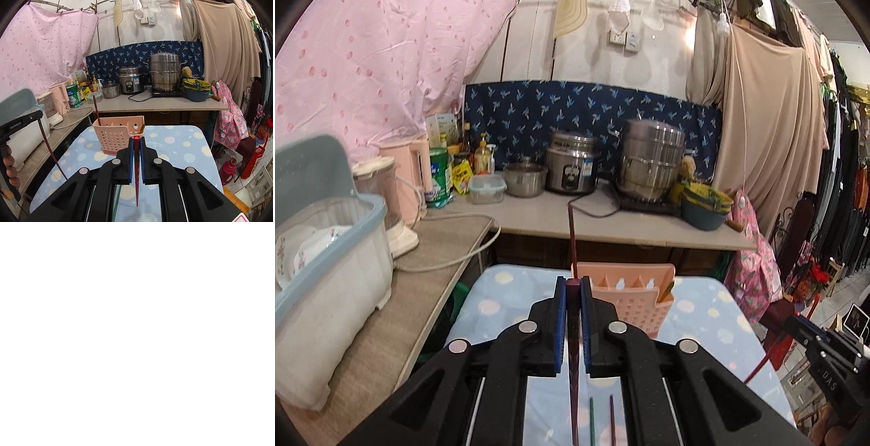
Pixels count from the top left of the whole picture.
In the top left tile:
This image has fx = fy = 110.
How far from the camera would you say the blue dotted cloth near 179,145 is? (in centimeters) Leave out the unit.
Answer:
41.5
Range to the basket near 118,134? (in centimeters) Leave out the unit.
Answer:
35.9
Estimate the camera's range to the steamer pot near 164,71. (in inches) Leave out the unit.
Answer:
29.9
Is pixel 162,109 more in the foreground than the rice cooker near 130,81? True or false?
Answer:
True.
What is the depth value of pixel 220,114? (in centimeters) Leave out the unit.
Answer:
69.9
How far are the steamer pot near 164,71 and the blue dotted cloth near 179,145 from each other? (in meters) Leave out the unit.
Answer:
0.581
